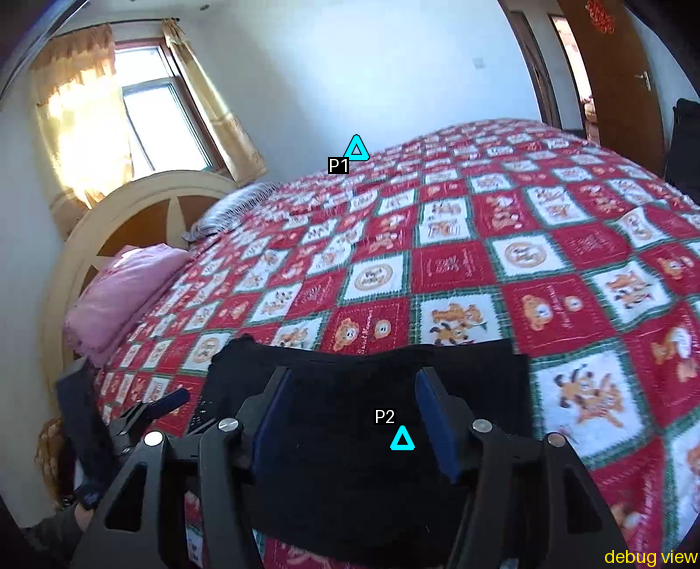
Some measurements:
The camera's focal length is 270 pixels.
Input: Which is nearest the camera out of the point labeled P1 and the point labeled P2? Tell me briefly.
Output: Going with the point labeled P2.
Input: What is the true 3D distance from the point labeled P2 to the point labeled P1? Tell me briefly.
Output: Around 236.3 cm, point to point.
